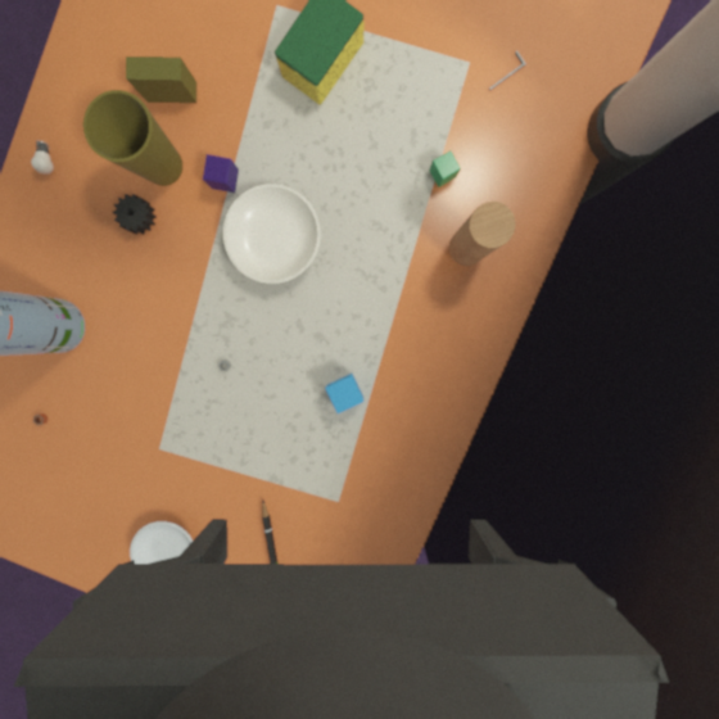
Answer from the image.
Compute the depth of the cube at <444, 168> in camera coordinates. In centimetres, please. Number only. 39.3
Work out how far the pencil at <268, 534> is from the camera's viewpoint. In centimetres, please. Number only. 43.5
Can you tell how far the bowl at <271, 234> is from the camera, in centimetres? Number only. 41.9
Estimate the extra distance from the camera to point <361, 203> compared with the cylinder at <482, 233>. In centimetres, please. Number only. 8.1
